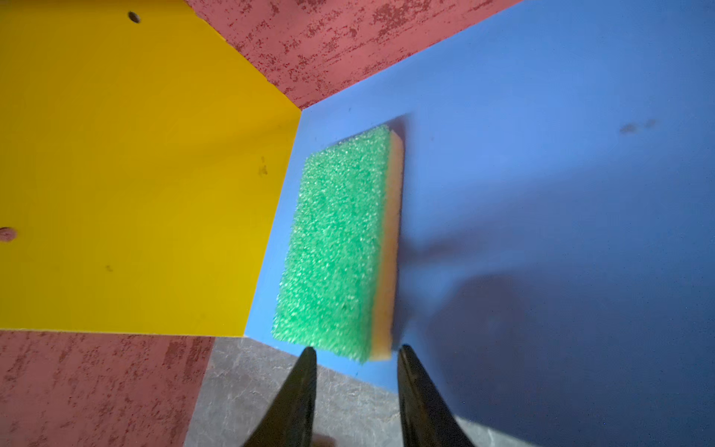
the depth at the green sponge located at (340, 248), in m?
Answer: 0.137 meters from the camera.
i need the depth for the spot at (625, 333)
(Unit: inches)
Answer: 3.1 inches or so.
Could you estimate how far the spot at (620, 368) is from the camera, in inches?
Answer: The spot at (620, 368) sits about 3.0 inches away.
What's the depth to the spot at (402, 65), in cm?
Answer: Its depth is about 18.8 centimeters.
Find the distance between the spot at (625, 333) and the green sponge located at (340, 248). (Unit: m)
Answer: That's roughly 0.111 meters.
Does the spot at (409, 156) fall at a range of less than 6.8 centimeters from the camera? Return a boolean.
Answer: false
